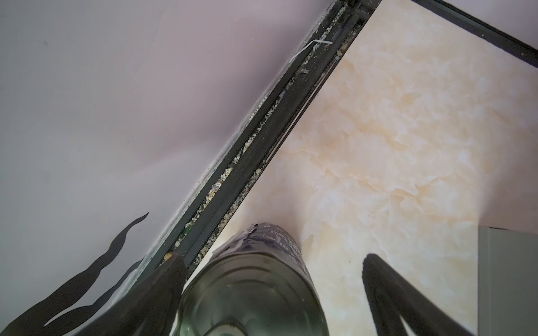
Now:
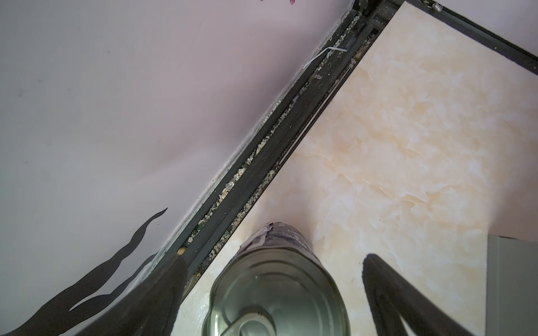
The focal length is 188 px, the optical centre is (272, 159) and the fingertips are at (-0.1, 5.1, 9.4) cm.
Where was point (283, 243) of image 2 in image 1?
[259, 248]
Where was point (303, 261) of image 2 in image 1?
[279, 266]
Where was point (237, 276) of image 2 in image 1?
[208, 285]
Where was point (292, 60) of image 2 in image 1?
[278, 55]
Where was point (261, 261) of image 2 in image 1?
[235, 268]
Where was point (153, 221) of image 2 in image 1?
[133, 227]
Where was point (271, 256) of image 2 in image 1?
[245, 262]
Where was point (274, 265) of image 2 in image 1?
[248, 271]
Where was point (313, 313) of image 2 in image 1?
[291, 322]
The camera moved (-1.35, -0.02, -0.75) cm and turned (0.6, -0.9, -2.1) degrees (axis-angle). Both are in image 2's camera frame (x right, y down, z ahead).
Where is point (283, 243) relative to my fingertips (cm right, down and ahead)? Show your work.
In image 1: (259, 248)
Lens distortion: small
Corrected for the turn = (259, 248) rotated by (-0.6, 0.9, 2.1) degrees = (259, 250)
Shift in x = 259 - 283 = -24 px
Pixels from centre = 259 - 272 = -13 px
Depth = (focal length * move right - pixels from centre * move ahead) / shift = (188 * (-1.35) - (-13) * (-0.75)) / (-24) = (-253.8 - 9.75) / (-24) = -263.55 / (-24) = 11.0 cm
Right of the camera: about 0.7 cm
Down from the camera: about 4.6 cm
From the fingertips = (right, down, depth) - fingertips = (0.7, 4.6, 11.0) - (-0.1, 5.1, 9.4) = (0.8, -0.5, 1.6) cm
Would the fingertips close on that exact spot? no
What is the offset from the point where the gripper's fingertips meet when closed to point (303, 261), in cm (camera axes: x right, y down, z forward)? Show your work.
In image 1: (279, 266)
Lens distortion: small
Corrected for the turn = (279, 266) rotated by (-0.6, 0.9, 2.1) degrees = (278, 269)
Shift in x = 278 - 303 = -25 px
Pixels from centre = 278 - 272 = 6 px
Depth = (focal length * move right - pixels from centre * move ahead) / shift = (188 * (-1.35) - 6 * (-0.75)) / (-25) = (-253.8 - (-4.5)) / (-25) = -249.3 / (-25) = 10.0 cm
Right of the camera: about 1.6 cm
Down from the camera: about 5.1 cm
From the fingertips = (right, down, depth) - fingertips = (1.6, 5.1, 10.0) - (-0.1, 5.1, 9.4) = (1.7, 0.0, 0.6) cm
Would the fingertips close on that exact spot? maybe
